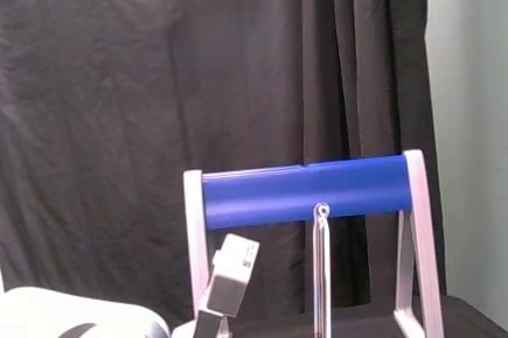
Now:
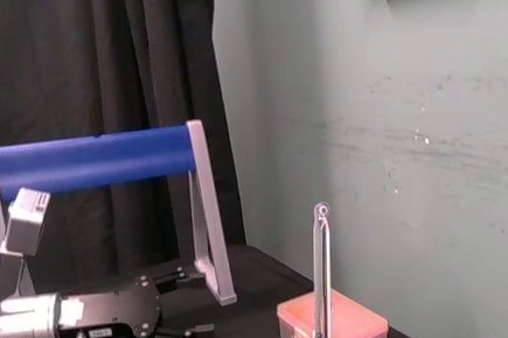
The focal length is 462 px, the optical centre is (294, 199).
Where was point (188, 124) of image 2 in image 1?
[406, 155]
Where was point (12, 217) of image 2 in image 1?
[216, 272]
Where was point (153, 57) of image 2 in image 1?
[361, 78]
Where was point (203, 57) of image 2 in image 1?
[416, 77]
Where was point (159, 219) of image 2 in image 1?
[350, 250]
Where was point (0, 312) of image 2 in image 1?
out of view
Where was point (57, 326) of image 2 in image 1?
out of view
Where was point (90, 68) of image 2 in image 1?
[295, 90]
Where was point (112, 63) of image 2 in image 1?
[317, 85]
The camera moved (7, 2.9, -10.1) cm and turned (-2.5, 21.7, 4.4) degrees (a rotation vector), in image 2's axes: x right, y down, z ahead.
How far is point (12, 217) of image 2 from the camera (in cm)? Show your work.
Same point in image 1: (216, 272)
Lens distortion: small
Corrected for the turn = (216, 272) rotated by (2.5, -21.7, -4.4) degrees = (21, 275)
Shift in y = 275 - 217 = 58 px
Pixels from centre = 275 - 199 = 76 px
Depth = (focal length * move down - pixels from centre * move ahead) / shift = (462 * 2.9 - 76 * (-10.1)) / 58 = (1339.8 - (-767.6)) / 58 = 2107.4 / 58 = 36.3 cm
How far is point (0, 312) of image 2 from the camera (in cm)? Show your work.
Same point in image 1: out of view, so can't triangulate
Depth by eye ≈ 42.8 cm
